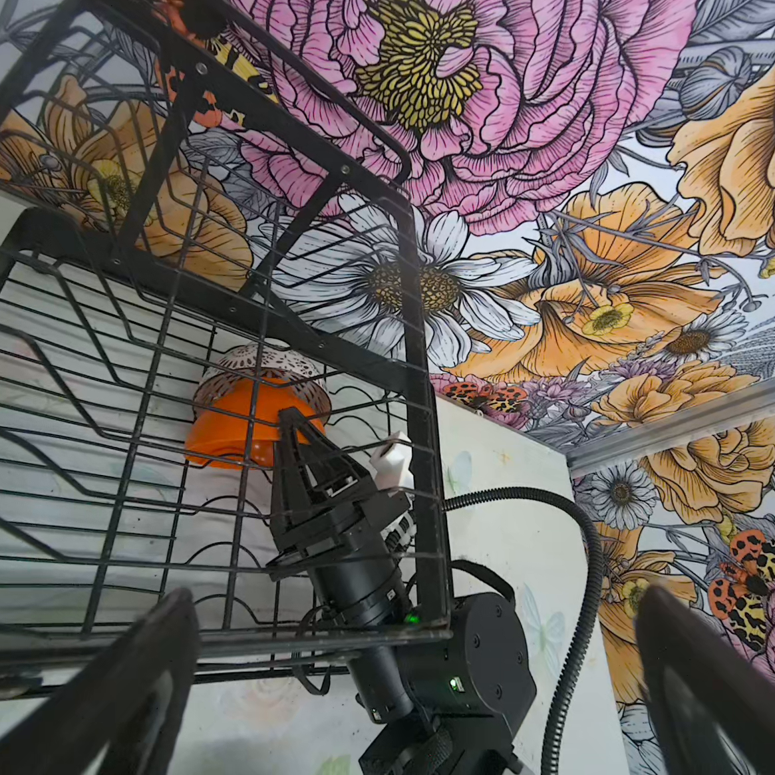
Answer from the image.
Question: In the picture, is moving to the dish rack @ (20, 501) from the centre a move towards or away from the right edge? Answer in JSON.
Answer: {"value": "away from"}

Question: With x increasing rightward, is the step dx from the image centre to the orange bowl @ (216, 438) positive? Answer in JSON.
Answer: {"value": "no"}

